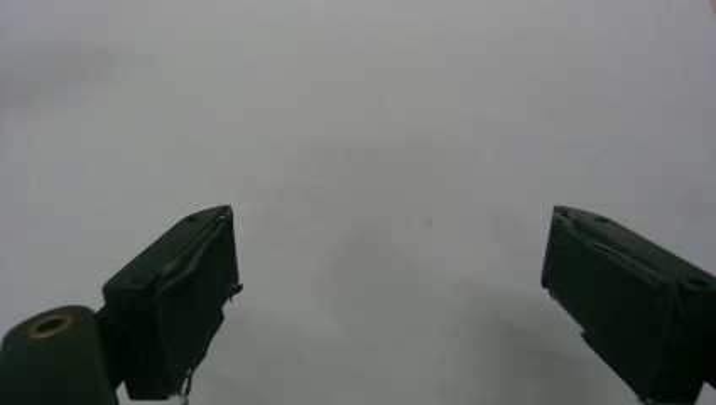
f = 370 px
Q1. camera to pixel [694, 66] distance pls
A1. Pixel [694, 66] lies at roughly 17.6cm from the camera.

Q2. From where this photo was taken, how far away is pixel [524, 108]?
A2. Pixel [524, 108] is at a depth of 17.0cm.

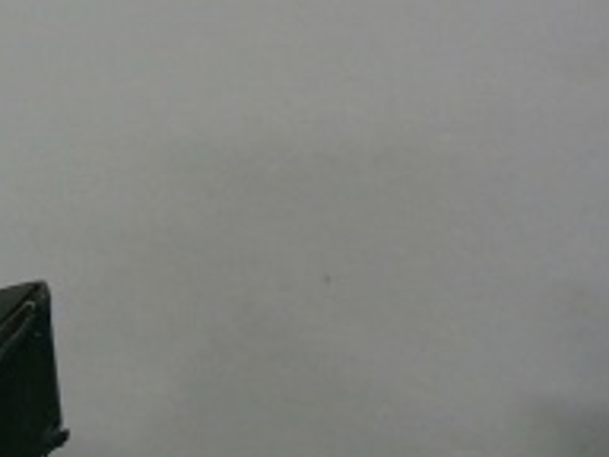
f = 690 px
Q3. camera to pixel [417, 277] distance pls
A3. Pixel [417, 277] lies at roughly 13.5cm from the camera.

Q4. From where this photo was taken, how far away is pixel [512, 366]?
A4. Pixel [512, 366] is at a depth of 12.4cm.

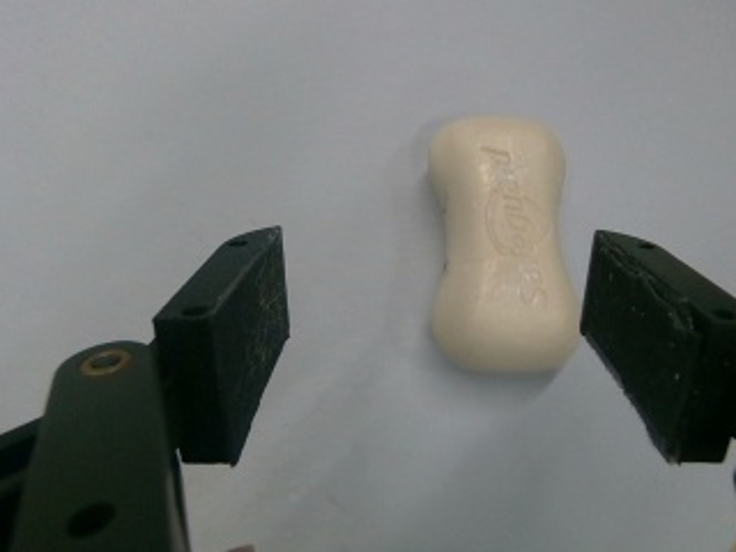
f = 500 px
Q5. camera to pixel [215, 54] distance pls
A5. Pixel [215, 54] lies at roughly 21.2cm from the camera.

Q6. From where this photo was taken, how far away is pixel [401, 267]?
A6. Pixel [401, 267] is at a depth of 19.1cm.

